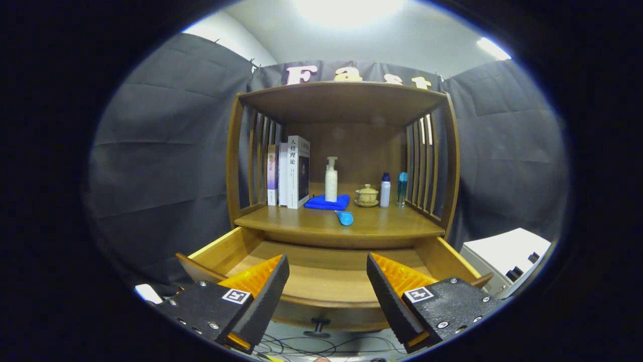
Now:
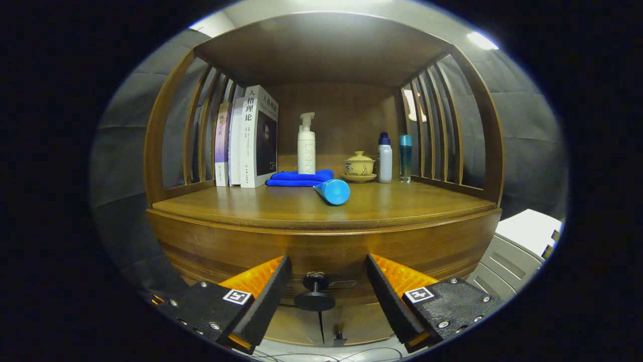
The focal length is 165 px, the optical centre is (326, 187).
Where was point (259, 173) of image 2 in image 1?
[299, 198]
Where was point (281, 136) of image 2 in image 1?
[312, 167]
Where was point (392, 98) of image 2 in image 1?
[399, 135]
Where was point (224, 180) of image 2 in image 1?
[274, 201]
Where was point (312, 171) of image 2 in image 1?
[334, 198]
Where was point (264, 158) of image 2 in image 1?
[302, 187]
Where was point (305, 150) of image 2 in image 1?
[330, 184]
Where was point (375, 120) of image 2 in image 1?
[384, 154]
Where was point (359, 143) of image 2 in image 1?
[371, 171]
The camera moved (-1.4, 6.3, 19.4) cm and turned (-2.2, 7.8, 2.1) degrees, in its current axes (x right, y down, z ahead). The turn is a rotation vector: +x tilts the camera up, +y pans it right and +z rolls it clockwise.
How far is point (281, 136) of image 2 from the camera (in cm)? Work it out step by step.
Same point in image 1: (312, 167)
Lens distortion: too large to triangulate
Depth by eye ≈ 46.7 cm
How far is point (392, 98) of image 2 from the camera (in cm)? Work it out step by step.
Same point in image 1: (399, 135)
Lens distortion: too large to triangulate
Depth by eye ≈ 44.0 cm
